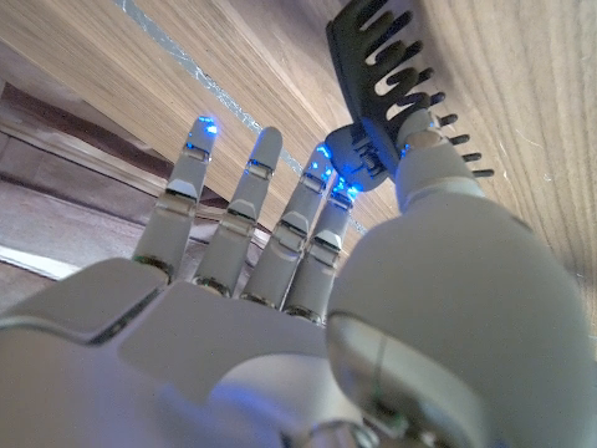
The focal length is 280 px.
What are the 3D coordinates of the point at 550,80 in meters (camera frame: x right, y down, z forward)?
(0.129, -0.068, 0.157)

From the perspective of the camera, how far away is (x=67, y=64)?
0.314 meters

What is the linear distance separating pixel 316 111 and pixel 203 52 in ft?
0.334

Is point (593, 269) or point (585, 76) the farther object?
point (593, 269)

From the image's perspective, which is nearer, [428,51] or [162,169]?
[428,51]

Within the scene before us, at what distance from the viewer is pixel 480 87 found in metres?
0.172

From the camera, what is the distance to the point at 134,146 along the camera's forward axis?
1.425 feet

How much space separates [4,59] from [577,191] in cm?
59.7

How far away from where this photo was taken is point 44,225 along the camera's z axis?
13.27 inches

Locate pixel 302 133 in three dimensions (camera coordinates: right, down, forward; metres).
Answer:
(0.003, -0.080, 0.271)

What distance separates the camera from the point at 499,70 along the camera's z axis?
160 mm

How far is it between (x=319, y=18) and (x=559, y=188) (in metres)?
0.204

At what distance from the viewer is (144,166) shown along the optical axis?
43.9 centimetres

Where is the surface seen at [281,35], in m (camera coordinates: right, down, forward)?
(-0.012, -0.115, 0.187)

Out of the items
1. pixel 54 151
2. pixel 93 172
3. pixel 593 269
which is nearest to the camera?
pixel 593 269

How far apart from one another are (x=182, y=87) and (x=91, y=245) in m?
0.268

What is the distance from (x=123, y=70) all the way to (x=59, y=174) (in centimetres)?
16.6

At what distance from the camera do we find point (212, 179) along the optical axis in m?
0.473

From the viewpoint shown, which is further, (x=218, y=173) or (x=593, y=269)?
(x=218, y=173)

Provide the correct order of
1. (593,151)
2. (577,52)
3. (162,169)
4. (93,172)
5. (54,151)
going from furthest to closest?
1. (162,169)
2. (93,172)
3. (54,151)
4. (593,151)
5. (577,52)

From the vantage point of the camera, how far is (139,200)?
423mm

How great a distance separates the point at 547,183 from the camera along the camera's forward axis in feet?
0.717

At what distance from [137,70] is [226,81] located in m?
0.110
